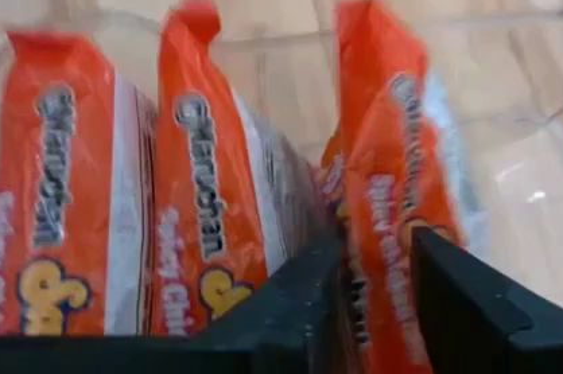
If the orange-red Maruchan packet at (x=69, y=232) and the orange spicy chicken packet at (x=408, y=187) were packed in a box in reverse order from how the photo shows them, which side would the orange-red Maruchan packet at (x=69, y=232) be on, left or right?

Right

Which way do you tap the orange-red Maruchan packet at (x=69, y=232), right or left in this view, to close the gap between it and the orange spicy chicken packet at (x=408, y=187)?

Right

